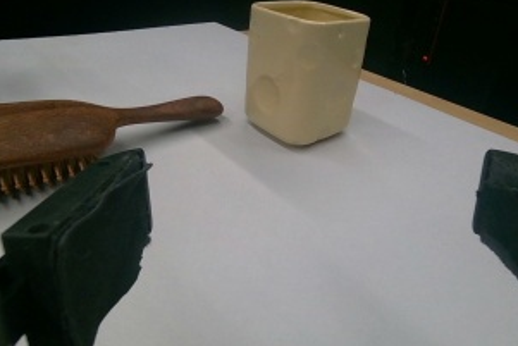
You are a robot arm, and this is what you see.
the cup how wide
I need it in cm.

9.7

Which object, the brush or the cup, has more distance to the camera?

cup

